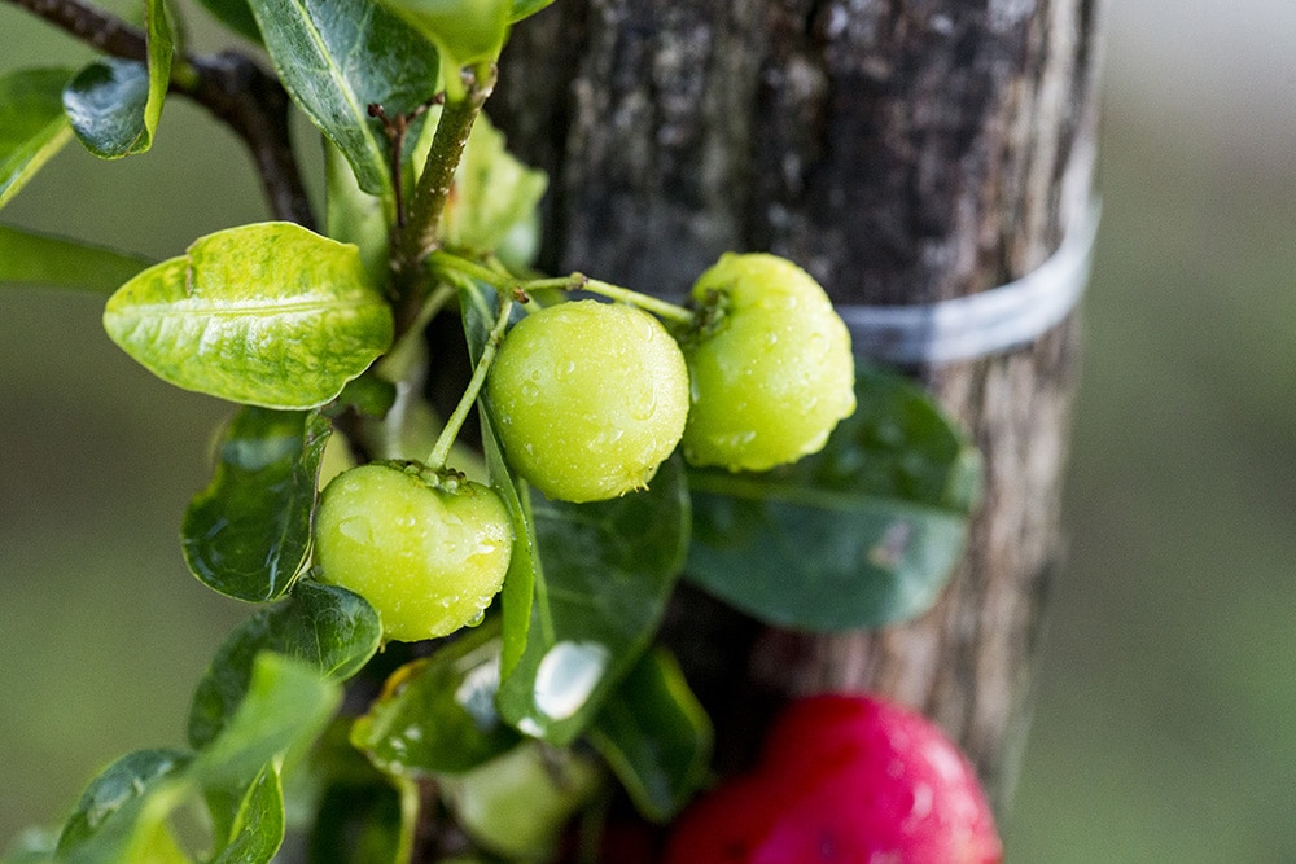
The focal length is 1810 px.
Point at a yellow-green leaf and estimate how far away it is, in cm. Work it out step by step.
Pixel: (254, 318)
Opposite edges: (104, 318), (389, 318)
Size in the image = 389 − 104 = 285 px
Real size ≈ 2.4 cm
Depth = focal length × real size ÷ size in the image = 1810 × 2.4 ÷ 285 = 15.2 cm
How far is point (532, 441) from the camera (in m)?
0.15
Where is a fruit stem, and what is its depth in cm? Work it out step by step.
Pixel: (565, 286)
Opposite edges: (430, 261), (695, 315)
Size in the image = √((695 − 430)² + (315 − 261)²) = 270 px
Real size ≈ 2.4 cm
Depth = focal length × real size ÷ size in the image = 1810 × 2.4 ÷ 270 = 16.1 cm
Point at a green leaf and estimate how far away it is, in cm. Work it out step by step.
Pixel: (506, 486)
Opposite edges: (474, 284), (513, 669)
Size in the image = √((513 − 474)² + (669 − 284)²) = 387 px
Real size ≈ 3.3 cm
Depth = focal length × real size ÷ size in the image = 1810 × 3.3 ÷ 387 = 15.4 cm
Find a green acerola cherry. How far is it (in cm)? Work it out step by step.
Pixel: (766, 364)
Opposite edges: (758, 470), (771, 255)
Size in the image = √((771 − 758)² + (470 − 255)²) = 215 px
Real size ≈ 1.9 cm
Depth = focal length × real size ÷ size in the image = 1810 × 1.9 ÷ 215 = 16.0 cm
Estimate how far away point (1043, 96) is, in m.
0.21
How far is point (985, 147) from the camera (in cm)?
21.1
